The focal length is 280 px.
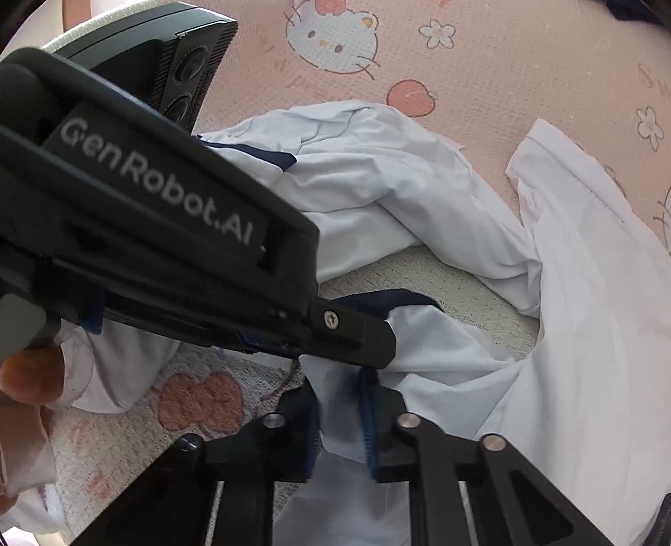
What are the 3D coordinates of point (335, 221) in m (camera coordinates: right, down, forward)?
(0.000, -0.026, 0.141)

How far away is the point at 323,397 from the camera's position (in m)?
0.095

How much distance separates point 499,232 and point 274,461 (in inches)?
6.03

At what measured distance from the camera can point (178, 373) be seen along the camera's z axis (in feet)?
0.381

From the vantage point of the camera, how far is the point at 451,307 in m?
0.143

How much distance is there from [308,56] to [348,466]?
0.470 metres

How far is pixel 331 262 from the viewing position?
0.448 ft

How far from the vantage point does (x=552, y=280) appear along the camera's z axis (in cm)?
11.4

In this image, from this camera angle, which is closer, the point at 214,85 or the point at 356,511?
the point at 356,511

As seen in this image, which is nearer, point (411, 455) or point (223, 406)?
point (411, 455)

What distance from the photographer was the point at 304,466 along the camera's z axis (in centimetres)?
6.3

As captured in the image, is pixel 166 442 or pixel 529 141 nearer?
pixel 166 442

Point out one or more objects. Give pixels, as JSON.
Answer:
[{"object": "blanket", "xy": [502, 67]}]

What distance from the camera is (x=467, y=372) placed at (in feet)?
0.327

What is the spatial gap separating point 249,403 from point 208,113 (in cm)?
33.6

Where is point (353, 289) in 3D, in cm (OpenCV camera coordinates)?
(0.9, 0.9, 14.8)

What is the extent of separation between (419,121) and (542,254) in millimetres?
242

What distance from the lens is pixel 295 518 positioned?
77mm
